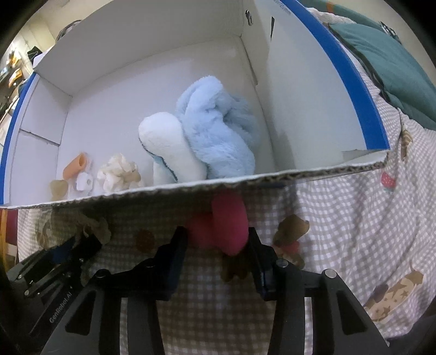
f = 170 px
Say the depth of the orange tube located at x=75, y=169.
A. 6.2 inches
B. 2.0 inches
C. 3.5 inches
A.
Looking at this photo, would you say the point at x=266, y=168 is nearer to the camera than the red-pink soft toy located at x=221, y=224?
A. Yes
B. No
B.
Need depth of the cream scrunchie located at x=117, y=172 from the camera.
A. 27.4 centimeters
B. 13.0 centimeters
B.
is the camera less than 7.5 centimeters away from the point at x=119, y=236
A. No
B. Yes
A.
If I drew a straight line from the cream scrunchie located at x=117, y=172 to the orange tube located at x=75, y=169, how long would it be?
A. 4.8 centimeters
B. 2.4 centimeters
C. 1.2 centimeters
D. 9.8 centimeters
D.
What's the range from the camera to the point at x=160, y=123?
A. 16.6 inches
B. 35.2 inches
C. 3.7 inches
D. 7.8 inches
C.
